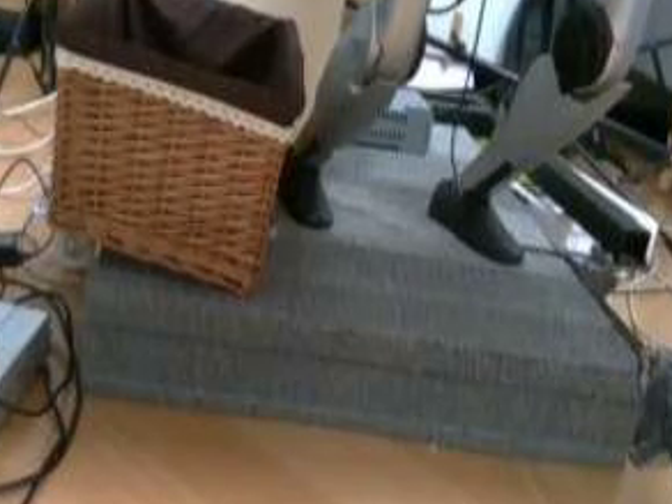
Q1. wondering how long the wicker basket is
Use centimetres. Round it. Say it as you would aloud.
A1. Twenty-nine centimetres.

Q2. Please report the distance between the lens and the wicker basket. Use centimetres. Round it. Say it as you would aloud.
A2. Ninety-six centimetres.

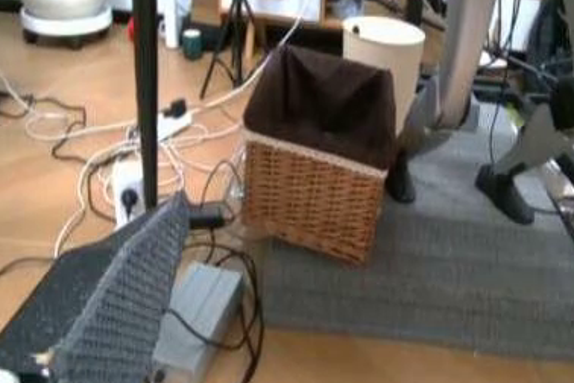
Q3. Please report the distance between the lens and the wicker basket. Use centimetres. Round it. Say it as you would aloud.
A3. One hundred six centimetres.

